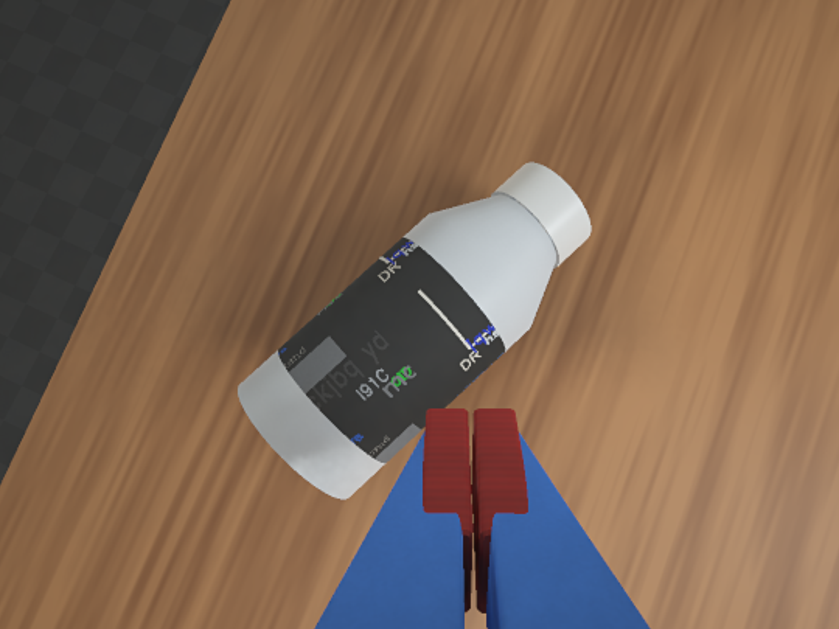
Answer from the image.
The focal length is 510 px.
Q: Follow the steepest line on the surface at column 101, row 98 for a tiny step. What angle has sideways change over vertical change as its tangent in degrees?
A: 90°
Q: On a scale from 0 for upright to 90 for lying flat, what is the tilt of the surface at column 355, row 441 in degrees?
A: 52°
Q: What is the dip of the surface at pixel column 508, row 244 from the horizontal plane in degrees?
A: 27°
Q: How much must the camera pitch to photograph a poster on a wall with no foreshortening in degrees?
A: 78°
